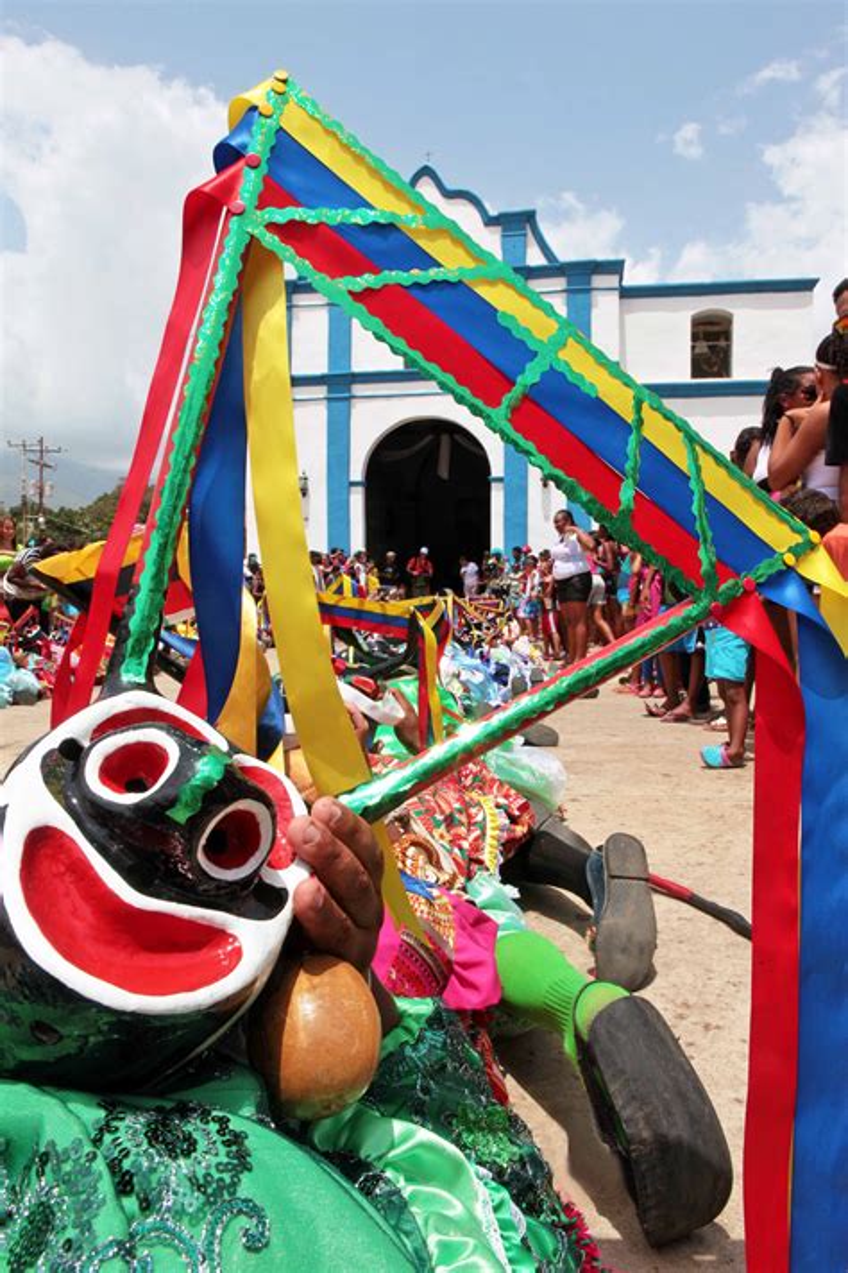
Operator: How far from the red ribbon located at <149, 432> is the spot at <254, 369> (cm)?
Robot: I get 12.7cm.
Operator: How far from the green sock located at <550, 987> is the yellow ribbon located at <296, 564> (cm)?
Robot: I get 66.7cm.
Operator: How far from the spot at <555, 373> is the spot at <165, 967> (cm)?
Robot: I get 66.1cm.
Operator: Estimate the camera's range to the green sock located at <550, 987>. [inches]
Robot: Looks like 59.5in.
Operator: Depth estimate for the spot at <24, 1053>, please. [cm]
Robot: The depth is 99.1cm.
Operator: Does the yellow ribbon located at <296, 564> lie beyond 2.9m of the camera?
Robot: nope
